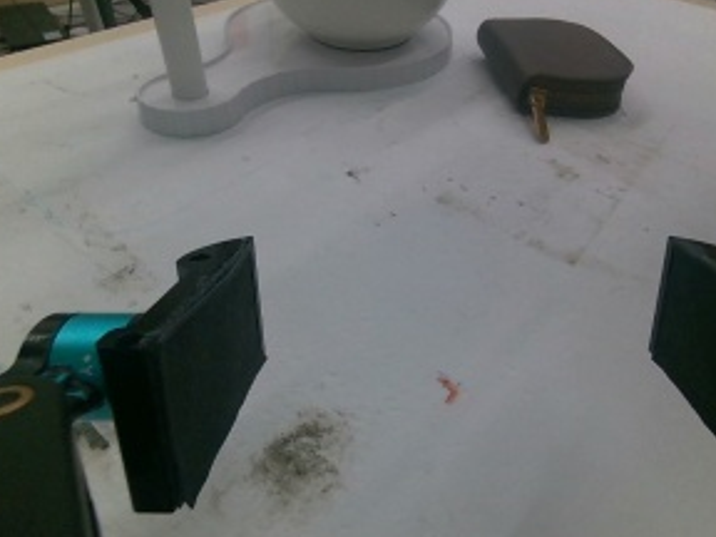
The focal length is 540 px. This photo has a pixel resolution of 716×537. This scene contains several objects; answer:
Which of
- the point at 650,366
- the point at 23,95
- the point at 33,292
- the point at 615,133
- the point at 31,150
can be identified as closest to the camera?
the point at 650,366

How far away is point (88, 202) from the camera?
266mm

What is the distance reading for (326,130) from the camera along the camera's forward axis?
1.049ft

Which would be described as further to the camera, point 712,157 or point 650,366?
point 712,157

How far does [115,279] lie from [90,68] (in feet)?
0.725

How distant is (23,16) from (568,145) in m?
2.508

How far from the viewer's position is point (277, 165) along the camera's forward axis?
29.2 centimetres

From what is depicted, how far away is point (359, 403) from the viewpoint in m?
0.183

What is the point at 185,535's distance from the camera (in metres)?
0.153

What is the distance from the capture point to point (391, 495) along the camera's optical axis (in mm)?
160

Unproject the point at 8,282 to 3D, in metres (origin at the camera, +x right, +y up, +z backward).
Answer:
(-0.137, -0.005, -0.226)

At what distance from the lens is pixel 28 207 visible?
0.262 m

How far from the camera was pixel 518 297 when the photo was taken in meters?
0.220

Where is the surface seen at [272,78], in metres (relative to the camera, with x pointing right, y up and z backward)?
(-0.053, 0.119, -0.343)

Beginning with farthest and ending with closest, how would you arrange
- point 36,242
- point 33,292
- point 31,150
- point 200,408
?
point 31,150, point 36,242, point 33,292, point 200,408

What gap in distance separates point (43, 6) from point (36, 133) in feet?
7.890

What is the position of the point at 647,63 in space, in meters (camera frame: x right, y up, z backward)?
(0.234, 0.166, -0.411)

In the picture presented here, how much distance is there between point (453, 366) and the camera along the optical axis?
0.637 ft

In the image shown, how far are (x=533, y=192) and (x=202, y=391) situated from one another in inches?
9.21

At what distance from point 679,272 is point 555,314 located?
4.79 inches

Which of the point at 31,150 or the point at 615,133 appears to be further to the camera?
the point at 615,133

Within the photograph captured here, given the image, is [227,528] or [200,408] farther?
[227,528]

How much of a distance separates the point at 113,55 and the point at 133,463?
1.286 feet
